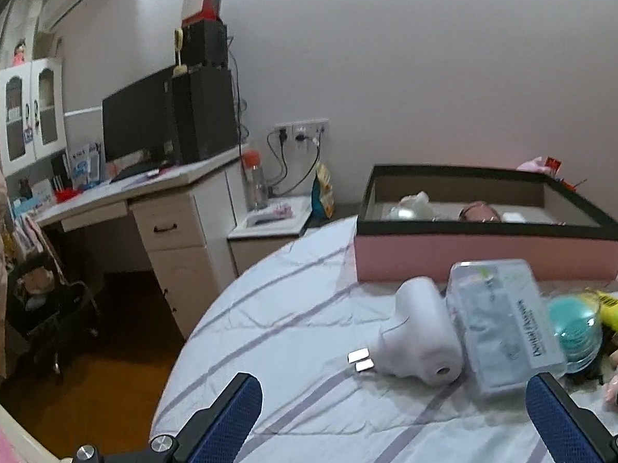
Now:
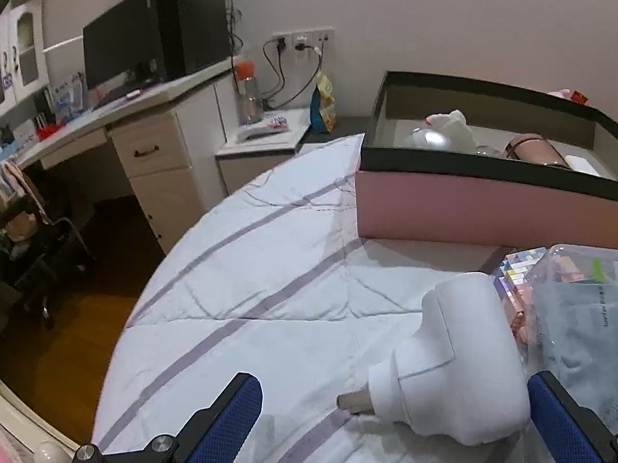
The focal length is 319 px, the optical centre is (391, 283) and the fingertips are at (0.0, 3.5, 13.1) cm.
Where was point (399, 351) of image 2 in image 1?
[383, 325]
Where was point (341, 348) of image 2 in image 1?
[348, 338]
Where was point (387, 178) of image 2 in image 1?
[375, 239]
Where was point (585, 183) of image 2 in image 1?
[512, 228]
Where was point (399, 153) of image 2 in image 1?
[382, 224]
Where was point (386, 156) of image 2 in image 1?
[373, 226]
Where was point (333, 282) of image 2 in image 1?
[342, 305]
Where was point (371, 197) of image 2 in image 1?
[365, 252]
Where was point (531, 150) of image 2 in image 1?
[476, 213]
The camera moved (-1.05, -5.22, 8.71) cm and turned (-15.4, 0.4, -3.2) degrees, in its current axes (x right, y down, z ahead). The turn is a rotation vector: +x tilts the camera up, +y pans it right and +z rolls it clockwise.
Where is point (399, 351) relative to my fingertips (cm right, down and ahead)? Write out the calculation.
Match in image 1: (383, 325)
Lens distortion: small
Without the rotation = (383, 325) rotated by (15.4, -0.4, 3.2) degrees = (381, 238)
Shift in y = 238 − 351 = -113 px
Pixels from centre = 238 − 283 = -45 px
Depth = (focal length × move down − pixels from centre × move ahead) ÷ shift = (319 × (-5.22) − (-45) × 8.71) ÷ (-113) = (-1665.18 − (-391.95)) ÷ (-113) = -1273.23 ÷ (-113) = 11.3 cm
Right of the camera = (x − centre x) × depth ÷ focal length = (399 − 391) × 11.3 ÷ 319 = 0.3 cm
Down from the camera = (y − centre y) × depth ÷ focal length = (351 − 283) × 11.3 ÷ 319 = 2.4 cm
From the fingertips = (right, down, depth) − fingertips = (0.3, 2.4, 11.3) − (0.0, 3.5, 13.1) = (0.3, -1.1, -1.8) cm
Is that point where the fingertips would close? maybe
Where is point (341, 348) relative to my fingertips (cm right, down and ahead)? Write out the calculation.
Match in image 1: (348, 338)
Lens distortion: small
Without the rotation = (348, 338) rotated by (15.4, -0.4, 3.2) degrees = (346, 249)
Shift in y = 249 − 348 = -99 px
Pixels from centre = 249 − 283 = -34 px
Depth = (focal length × move down − pixels from centre × move ahead) ÷ shift = (319 × (-5.22) − (-34) × 8.71) ÷ (-99) = (-1665.18 − (-296.14)) ÷ (-99) = -1369.04 ÷ (-99) = 13.8 cm
Right of the camera = (x − centre x) × depth ÷ focal length = (341 − 391) × 13.8 ÷ 319 = -2.2 cm
Down from the camera = (y − centre y) × depth ÷ focal length = (348 − 283) × 13.8 ÷ 319 = 2.8 cm
From the fingertips = (right, down, depth) − fingertips = (-2.2, 2.8, 13.8) − (0.0, 3.5, 13.1) = (-2.2, -0.7, 0.7) cm
Is that point where the fingertips would close? maybe
